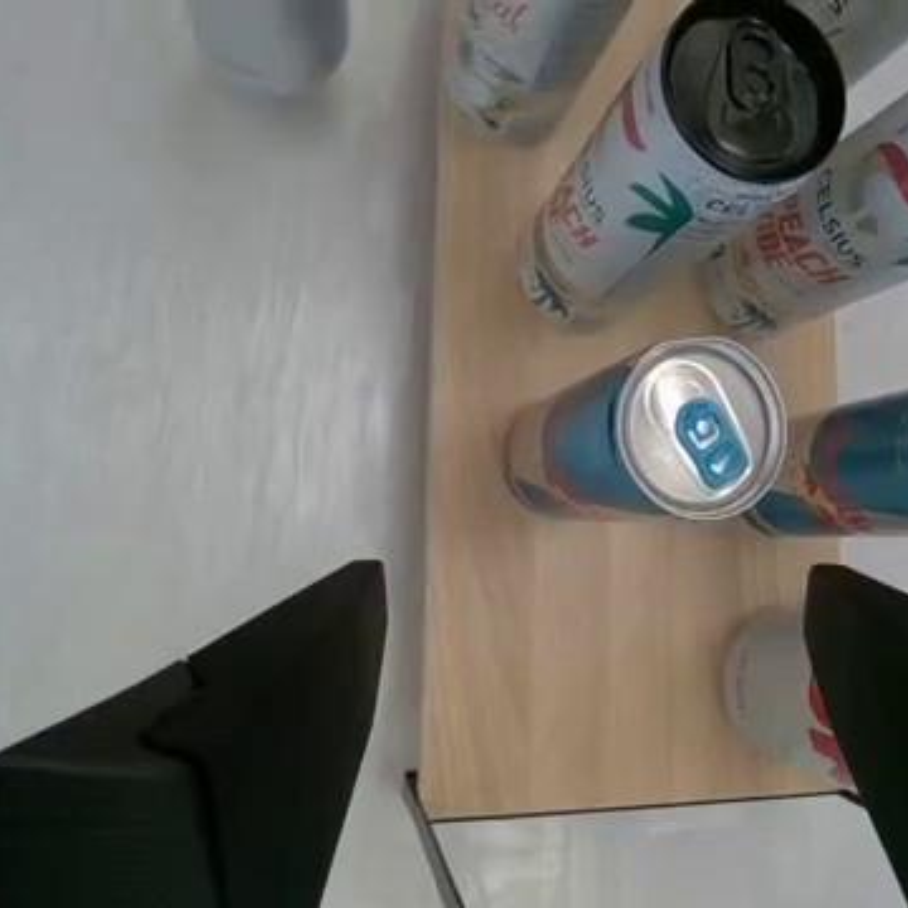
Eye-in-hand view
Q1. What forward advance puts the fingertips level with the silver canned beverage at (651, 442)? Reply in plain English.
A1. Looking down the gripper's axis, the fingertips are behind the silver canned beverage at (651, 442) by 11.7 centimetres.

